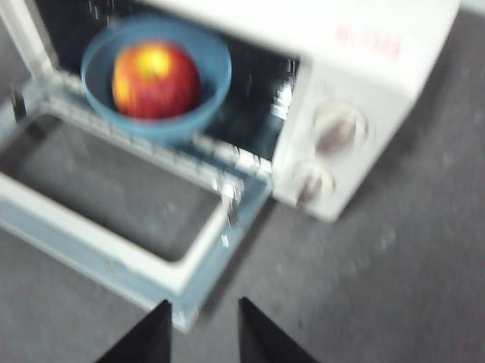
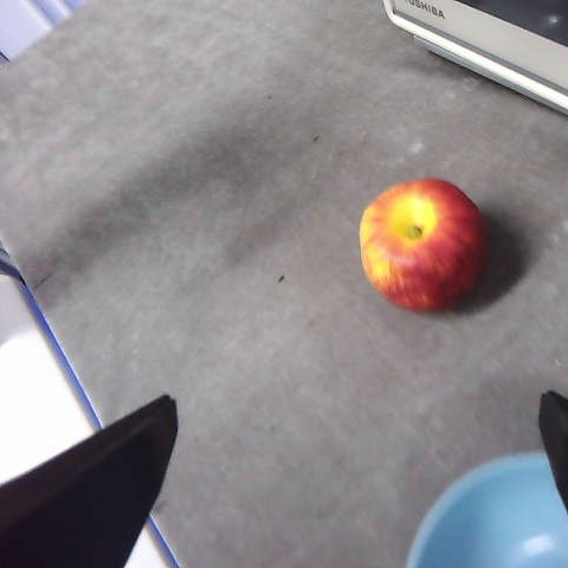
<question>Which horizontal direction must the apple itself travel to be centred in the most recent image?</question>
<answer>left</answer>
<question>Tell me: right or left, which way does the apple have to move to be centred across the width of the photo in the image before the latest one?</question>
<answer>right</answer>
